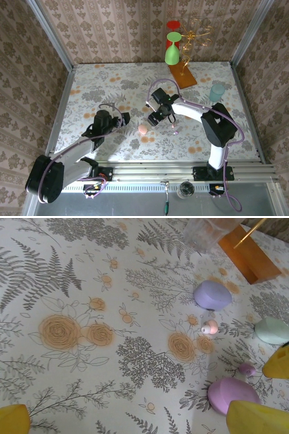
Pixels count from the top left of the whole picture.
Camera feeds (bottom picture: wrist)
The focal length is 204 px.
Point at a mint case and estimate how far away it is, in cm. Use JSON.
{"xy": [272, 330], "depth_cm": 31.5}
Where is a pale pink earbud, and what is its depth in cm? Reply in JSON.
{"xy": [210, 327], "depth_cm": 28.0}
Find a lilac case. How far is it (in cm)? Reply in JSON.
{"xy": [212, 295], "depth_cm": 29.3}
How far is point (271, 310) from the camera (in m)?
0.398
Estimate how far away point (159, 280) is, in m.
0.302
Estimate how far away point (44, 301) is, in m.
0.211
